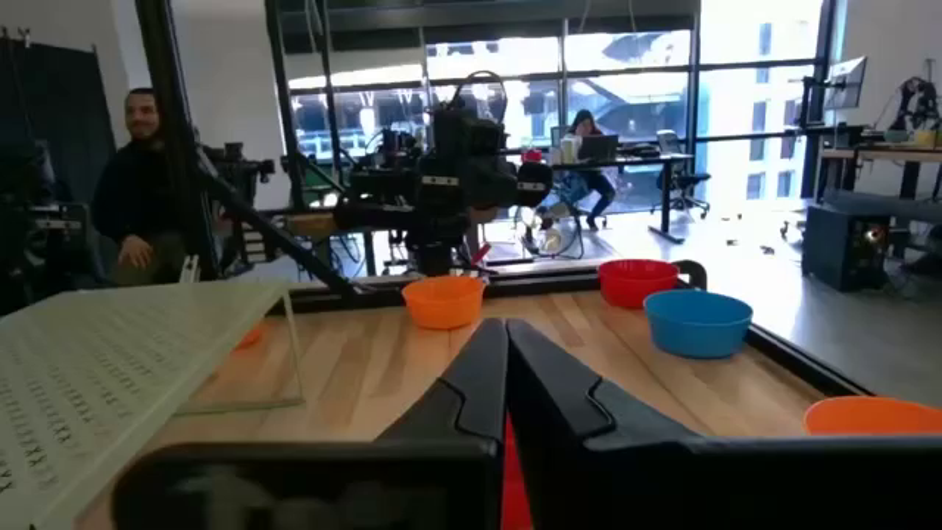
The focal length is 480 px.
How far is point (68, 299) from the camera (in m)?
0.438
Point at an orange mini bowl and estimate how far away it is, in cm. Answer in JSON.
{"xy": [439, 304], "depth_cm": 63.8}
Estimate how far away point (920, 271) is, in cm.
312.1
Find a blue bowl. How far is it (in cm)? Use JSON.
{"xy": [701, 339], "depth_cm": 52.1}
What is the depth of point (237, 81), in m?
3.719
